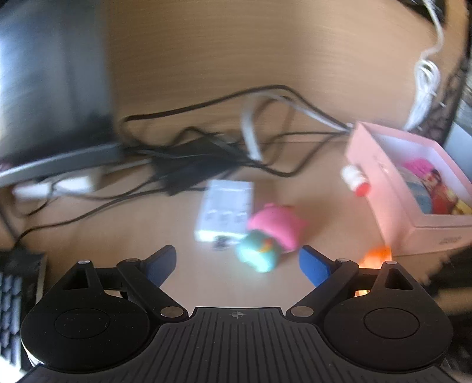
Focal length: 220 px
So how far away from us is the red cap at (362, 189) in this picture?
24.4 centimeters
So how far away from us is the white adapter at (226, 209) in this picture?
19.7 centimeters
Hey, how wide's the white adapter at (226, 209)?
4.6 centimeters
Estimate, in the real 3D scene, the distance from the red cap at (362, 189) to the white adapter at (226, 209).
17.2 centimeters
